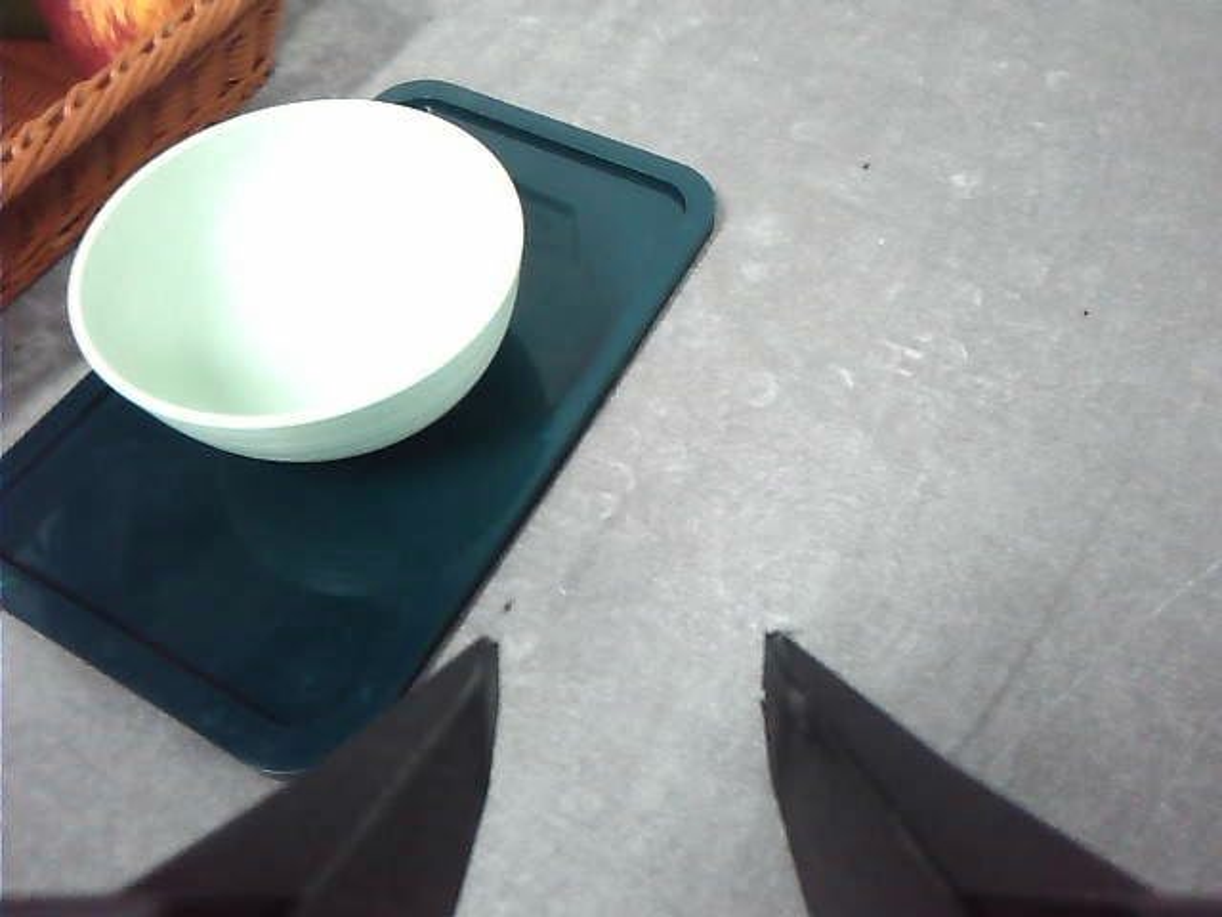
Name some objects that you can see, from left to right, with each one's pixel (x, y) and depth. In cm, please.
1. brown wicker basket: [67, 144], 28.6 cm
2. dark green tray: [273, 610], 26.2 cm
3. light green bowl: [325, 279], 31.1 cm

